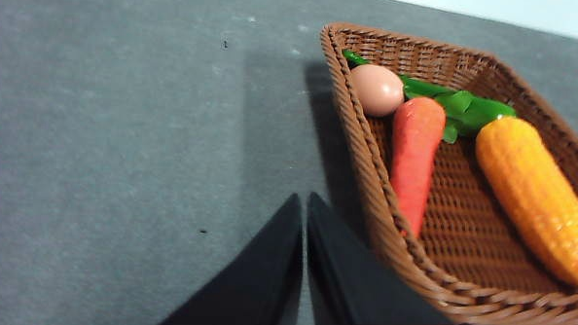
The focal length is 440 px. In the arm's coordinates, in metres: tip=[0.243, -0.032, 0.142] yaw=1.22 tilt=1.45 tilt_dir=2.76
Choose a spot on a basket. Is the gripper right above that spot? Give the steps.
Basket: pixel (376, 185)
Spot straight below the gripper: below the picture
Gap right in the picture ≈ 0.052 m
Gap up in the picture ≈ 0.094 m
Picture right, in the arm's axes = (cos(yaw), sin(yaw)) = (cos(1.22), sin(1.22)) = (0.344, 0.939)
Picture up, in the arm's axes = (-sin(yaw), cos(yaw)) = (-0.939, 0.344)
Move = gap right × picture right + gap up × picture up = 0.052 × (0.344, 0.939) + 0.094 × (-0.939, 0.344) = (-0.070, 0.081) m
Goal = tip + move = (0.243, -0.032) + (-0.070, 0.081) = (0.173, 0.049) m
Length of the move = √((-0.070)² + 0.081²) = 0.107 m
Lined up (within 0.02 m)? 0.107 ≥ 0.02, so no
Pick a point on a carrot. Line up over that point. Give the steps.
Carrot: pixel (415, 162)
Spot straight below the gripper: below the picture
Gap right in the picture ≈ 0.095 m
Gap up in the picture ≈ 0.155 m
Picture right, in the arm's axes = (cos(yaw), sin(yaw)) = (cos(1.22), sin(1.22)) = (0.344, 0.939)
Picture up, in the arm's axes = (-sin(yaw), cos(yaw)) = (-0.939, 0.344)
Move = gap right × picture right + gap up × picture up = 0.095 × (0.344, 0.939) + 0.155 × (-0.939, 0.344) = (-0.113, 0.143) m
Goal = tip + move = (0.243, -0.032) + (-0.113, 0.143) = (0.130, 0.111) m
Length of the move = √((-0.113)² + 0.143²) = 0.182 m
Lined up before moving (within 0.02 m)? 0.182 ≥ 0.02, so no
